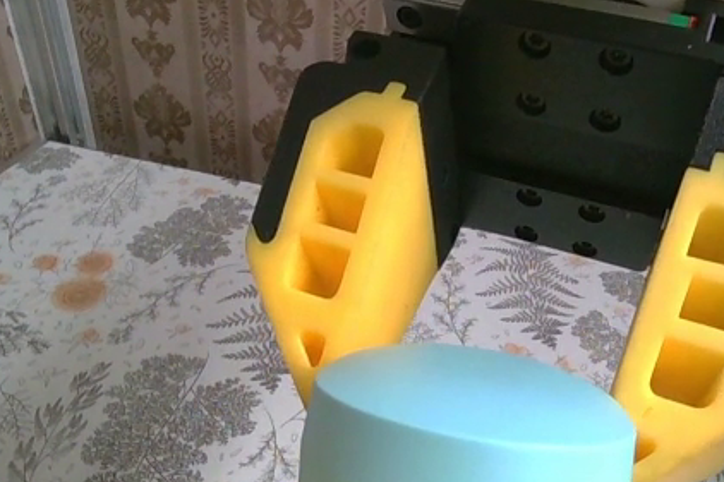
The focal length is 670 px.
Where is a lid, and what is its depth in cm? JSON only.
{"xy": [500, 438], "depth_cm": 6.3}
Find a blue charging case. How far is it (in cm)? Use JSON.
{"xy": [465, 472], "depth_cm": 6.2}
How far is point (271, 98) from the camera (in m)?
0.71
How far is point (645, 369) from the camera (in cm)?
10.7
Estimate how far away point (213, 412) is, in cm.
46.4
